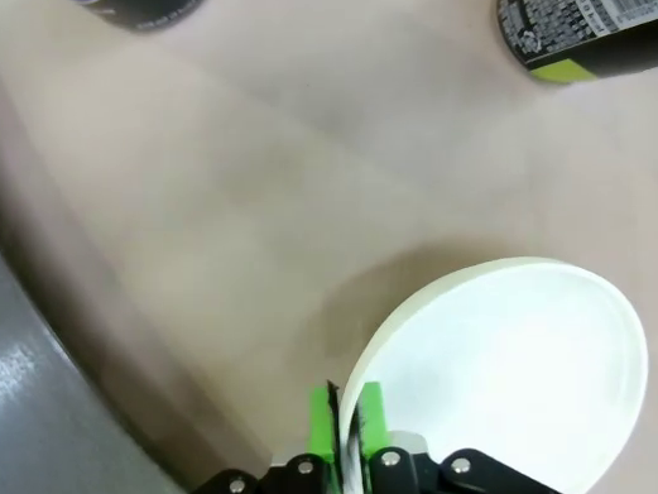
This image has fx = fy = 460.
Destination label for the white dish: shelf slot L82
(1) Is the white bowl @ (514, 375) less than 10 inches away from where the picture was taken? (Y/N)
Solution: Y
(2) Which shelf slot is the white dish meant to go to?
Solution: The white dish should go to shelf slot L82.
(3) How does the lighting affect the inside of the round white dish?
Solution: The inside of the dish is so bright that it looks washed out, with almost no detail.
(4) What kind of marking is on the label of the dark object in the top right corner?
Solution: a barcode and small print
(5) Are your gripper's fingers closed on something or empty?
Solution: closed on a dish's rim
(6) How far away from the viewer does point (369, 420) sit?
Solution: approx. 4.9 inches
